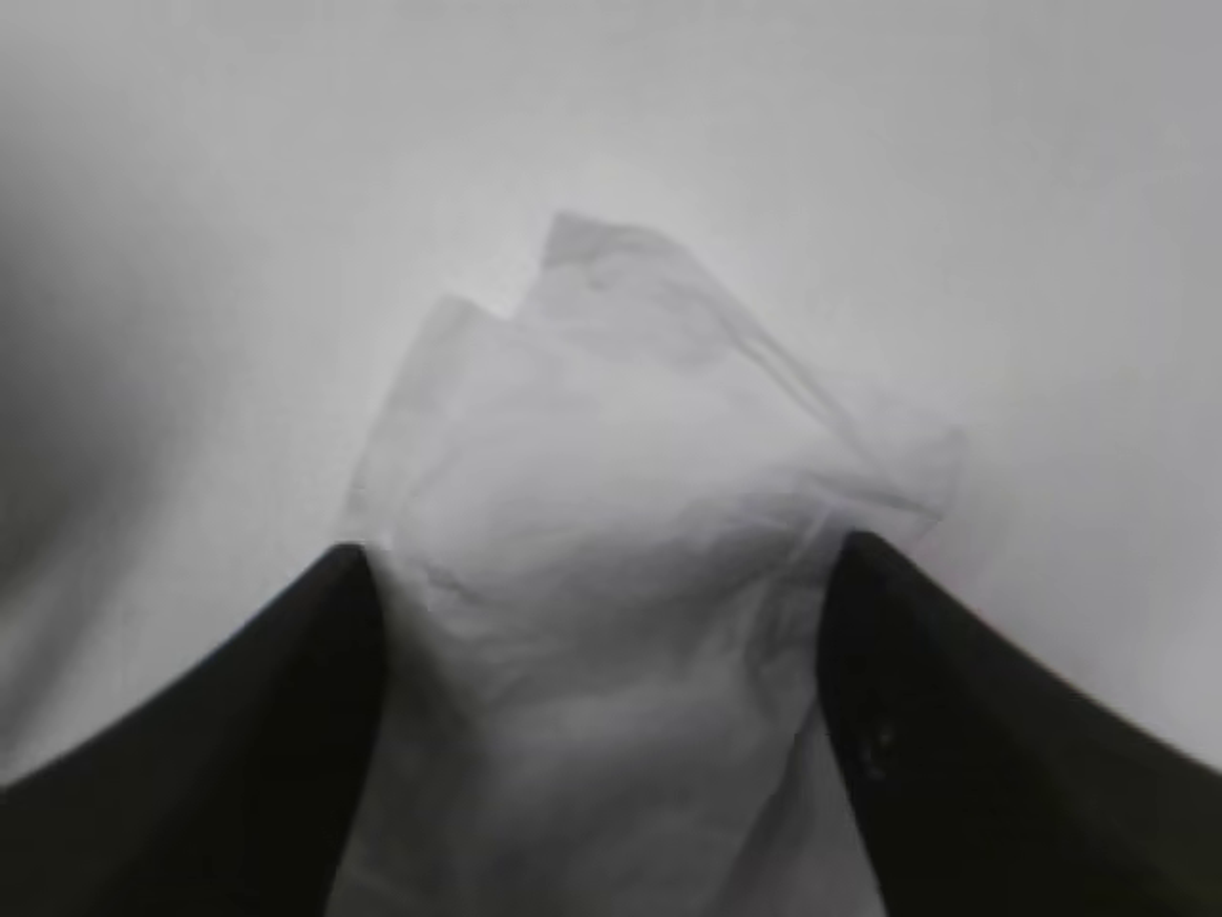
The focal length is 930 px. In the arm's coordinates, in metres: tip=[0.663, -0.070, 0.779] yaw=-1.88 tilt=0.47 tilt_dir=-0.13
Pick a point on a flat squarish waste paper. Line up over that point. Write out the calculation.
Flat squarish waste paper: at (611, 554)
Going straight down, the gripper lands at: (606, 620)
Gap right in the picture ≈ 0.001 m
Gap up in the picture ≈ 0.009 m
Picture right, in the arm's axes = (cos(yaw), sin(yaw)) = (cos(-1.88), sin(-1.88)) = (-0.304, -0.953)
Picture up, in the arm's axes = (-sin(yaw), cos(yaw)) = (0.953, -0.304)
Move = gap right * picture right + gap up * picture up = 0.001 * (-0.304, -0.953) + 0.009 * (0.953, -0.304) = (0.008, -0.004) m
Target = tip + move = (0.663, -0.070) + (0.008, -0.004) = (0.671, -0.074) m
Distance to move = sqrt(0.008^2 + (-0.004)^2) = 0.009 m
Lined up before the move (within 0.02 m)? 0.009 < 0.02, so yes
